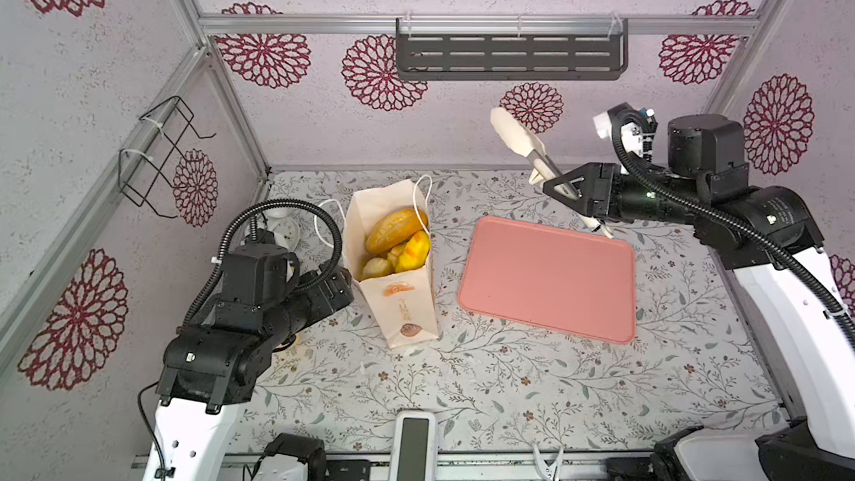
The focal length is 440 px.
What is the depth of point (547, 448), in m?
0.797
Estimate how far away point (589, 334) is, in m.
0.923
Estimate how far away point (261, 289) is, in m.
0.482
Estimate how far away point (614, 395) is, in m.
0.858
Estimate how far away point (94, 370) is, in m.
0.699
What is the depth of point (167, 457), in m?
0.394
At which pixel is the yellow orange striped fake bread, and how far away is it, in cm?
(417, 249), 79.5 cm
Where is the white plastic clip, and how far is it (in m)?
(549, 474), 0.753 m
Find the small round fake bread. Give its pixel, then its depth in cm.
(376, 267), 80.7 cm
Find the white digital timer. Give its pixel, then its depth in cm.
(412, 449), 75.6 cm
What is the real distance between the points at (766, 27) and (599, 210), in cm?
74.6
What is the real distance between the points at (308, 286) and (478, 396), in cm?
44.0
